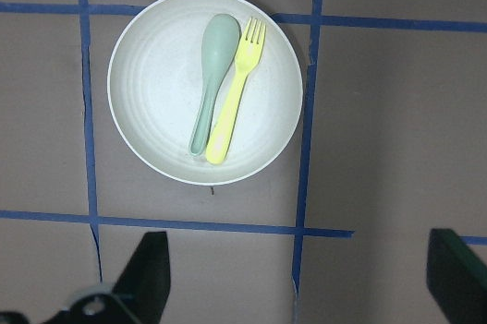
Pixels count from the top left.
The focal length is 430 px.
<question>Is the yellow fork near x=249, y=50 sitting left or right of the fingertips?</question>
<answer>left</answer>
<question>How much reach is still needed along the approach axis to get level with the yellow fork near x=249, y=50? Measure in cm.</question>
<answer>approximately 29.3 cm</answer>
